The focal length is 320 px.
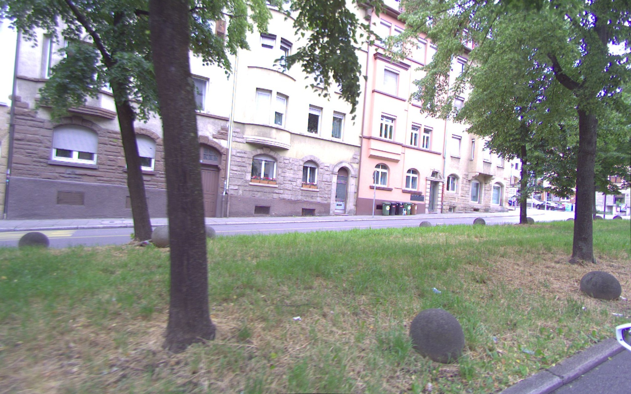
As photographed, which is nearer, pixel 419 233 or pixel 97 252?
pixel 97 252

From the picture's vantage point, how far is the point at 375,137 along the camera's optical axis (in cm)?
2287

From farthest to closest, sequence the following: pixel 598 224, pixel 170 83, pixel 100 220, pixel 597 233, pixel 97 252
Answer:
pixel 598 224 > pixel 100 220 > pixel 597 233 > pixel 97 252 > pixel 170 83

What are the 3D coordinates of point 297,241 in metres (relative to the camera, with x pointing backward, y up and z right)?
(-7.14, -0.89, -0.46)

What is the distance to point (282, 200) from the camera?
767 inches

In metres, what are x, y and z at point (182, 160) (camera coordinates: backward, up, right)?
(-2.74, 0.32, -1.15)

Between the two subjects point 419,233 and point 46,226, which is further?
point 46,226

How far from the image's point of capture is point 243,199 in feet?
60.0

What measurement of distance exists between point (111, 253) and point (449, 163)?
26942 millimetres

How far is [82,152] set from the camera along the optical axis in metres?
14.9

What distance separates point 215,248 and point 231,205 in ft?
39.7

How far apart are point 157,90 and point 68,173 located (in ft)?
49.4

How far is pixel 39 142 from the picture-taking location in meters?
13.7

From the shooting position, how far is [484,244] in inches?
311

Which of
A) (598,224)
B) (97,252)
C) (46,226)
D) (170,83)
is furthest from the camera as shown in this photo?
(598,224)

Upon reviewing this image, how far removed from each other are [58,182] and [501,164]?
34148 millimetres

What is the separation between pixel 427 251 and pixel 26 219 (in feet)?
49.0

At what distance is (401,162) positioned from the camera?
2466cm

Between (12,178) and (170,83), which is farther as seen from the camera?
(12,178)

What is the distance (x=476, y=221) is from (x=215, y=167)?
522 inches

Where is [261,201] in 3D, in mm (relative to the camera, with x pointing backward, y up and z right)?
(-18855, -136, -3278)

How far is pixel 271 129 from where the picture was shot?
1861cm

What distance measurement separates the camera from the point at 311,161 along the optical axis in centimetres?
2083
